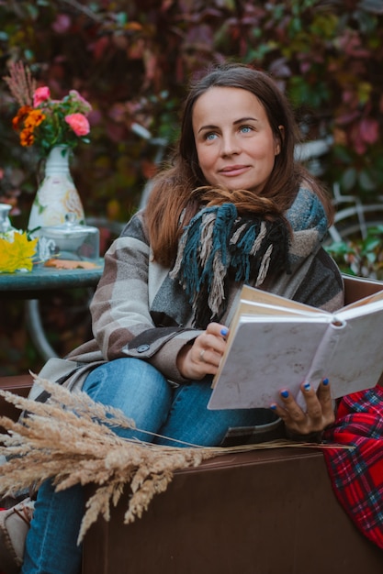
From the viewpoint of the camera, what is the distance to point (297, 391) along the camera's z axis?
2820mm

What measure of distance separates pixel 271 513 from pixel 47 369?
891 millimetres

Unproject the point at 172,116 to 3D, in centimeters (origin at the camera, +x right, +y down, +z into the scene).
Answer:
(-10, -84, 777)

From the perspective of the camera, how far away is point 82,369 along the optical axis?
11.4 ft

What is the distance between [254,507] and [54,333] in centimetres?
545

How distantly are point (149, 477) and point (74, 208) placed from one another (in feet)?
7.74

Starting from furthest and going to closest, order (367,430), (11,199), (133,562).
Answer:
(11,199) > (367,430) > (133,562)

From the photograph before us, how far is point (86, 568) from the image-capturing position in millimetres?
2752

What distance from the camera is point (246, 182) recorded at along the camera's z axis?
12.0 feet

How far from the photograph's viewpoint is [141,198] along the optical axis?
7.69 metres

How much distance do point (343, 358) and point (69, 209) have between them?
2357 mm

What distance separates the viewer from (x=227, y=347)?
2.52 metres

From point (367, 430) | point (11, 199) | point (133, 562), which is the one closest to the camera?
point (133, 562)

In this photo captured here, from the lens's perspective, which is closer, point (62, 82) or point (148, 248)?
point (148, 248)

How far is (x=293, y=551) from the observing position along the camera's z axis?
2991 mm

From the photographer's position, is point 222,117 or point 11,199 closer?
point 222,117

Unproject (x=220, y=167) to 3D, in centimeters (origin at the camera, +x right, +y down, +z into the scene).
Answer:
(7, -28, 368)

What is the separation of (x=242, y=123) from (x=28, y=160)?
14.5 ft

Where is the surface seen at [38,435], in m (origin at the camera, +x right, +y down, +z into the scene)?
(-0.24, 0.23, 2.48)

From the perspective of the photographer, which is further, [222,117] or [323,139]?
[323,139]

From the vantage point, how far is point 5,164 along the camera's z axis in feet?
25.9

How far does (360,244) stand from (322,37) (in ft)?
5.59

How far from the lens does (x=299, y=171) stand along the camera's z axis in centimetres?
390
